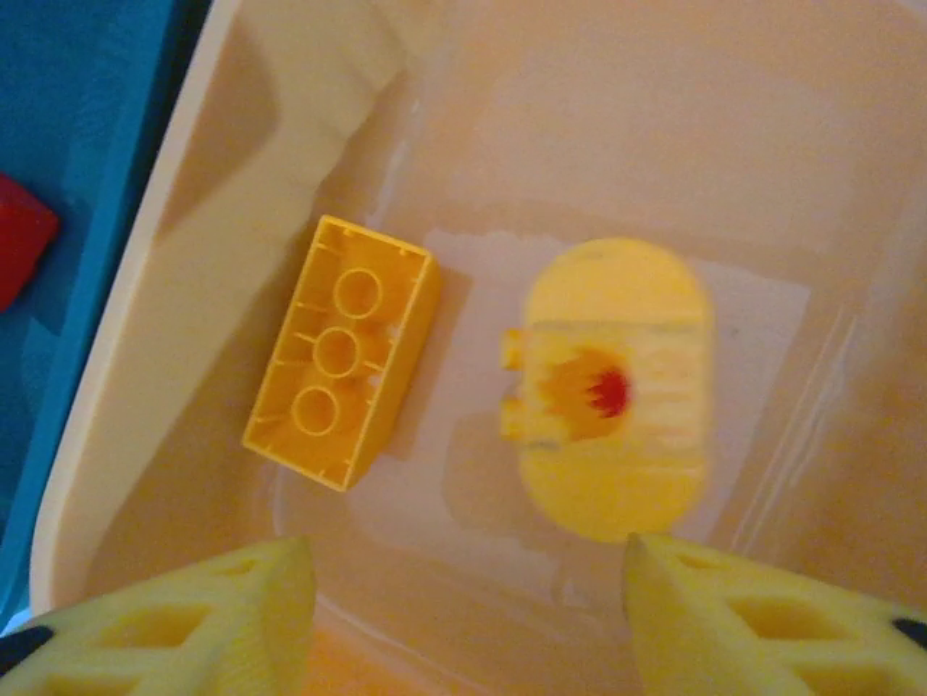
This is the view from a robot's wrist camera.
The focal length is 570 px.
Let's figure out how wide the yellow brick is. Use cm. Number only.

3.6

Tell me the distance from the viewpoint to the yellow brick. Use cm. Number only.

14.4

how long is the thing, the yellow brick
Use cm. Number only.

6.4

How far off is the tub from whoever took this picture? Use cm. Number only.

11.7

